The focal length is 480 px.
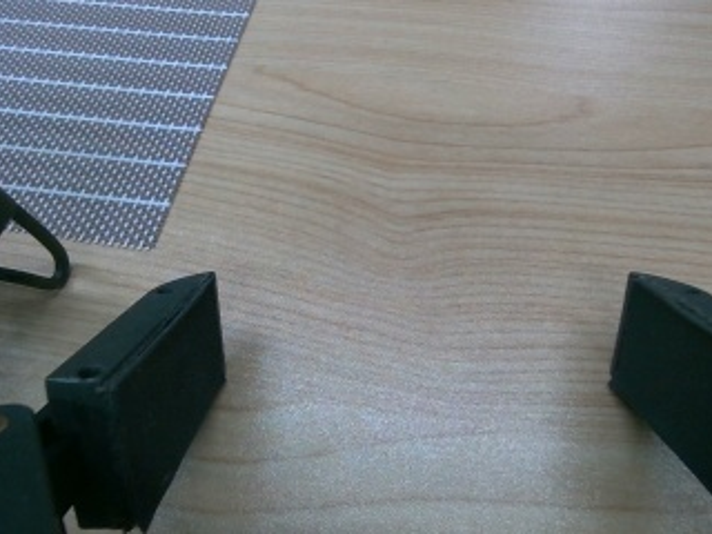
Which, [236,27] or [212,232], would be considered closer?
[212,232]

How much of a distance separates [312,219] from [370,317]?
30 mm

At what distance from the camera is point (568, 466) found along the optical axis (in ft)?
0.30

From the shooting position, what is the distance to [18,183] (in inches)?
5.12

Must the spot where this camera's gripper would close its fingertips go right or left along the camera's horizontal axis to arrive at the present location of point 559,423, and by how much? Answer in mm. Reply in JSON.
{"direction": "right", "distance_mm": 28}

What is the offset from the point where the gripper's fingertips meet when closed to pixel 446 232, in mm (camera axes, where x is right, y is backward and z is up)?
(9, -7, 17)

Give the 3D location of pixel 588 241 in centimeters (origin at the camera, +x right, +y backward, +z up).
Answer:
(5.7, -11.6, 0.6)

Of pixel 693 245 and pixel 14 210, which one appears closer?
pixel 14 210

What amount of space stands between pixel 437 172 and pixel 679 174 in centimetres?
6.5

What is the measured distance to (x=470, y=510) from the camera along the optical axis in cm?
9.0

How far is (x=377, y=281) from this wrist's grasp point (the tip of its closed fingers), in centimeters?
1.0

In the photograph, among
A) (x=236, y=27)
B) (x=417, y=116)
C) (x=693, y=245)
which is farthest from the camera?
(x=236, y=27)

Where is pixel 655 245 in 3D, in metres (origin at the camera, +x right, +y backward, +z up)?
(0.074, -0.115, 0.005)

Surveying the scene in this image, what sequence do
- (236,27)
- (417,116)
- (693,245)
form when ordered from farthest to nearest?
(236,27) > (417,116) > (693,245)

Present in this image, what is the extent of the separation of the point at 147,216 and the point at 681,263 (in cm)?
13.2

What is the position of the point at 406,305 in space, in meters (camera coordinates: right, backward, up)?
(0.012, -0.110, -0.009)

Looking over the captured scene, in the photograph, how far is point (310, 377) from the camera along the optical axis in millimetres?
103

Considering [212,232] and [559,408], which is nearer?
[559,408]

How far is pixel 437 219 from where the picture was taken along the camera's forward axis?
121mm

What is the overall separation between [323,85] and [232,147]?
34mm

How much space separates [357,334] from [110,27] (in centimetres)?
13.3

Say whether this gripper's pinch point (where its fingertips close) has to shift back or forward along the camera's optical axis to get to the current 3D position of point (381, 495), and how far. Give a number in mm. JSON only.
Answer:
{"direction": "back", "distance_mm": 20}

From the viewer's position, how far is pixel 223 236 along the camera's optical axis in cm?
12.0

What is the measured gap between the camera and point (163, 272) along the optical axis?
11.6cm

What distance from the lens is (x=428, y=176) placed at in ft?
0.42

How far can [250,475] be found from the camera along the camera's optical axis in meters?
0.09

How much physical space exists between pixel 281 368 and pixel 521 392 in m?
0.05
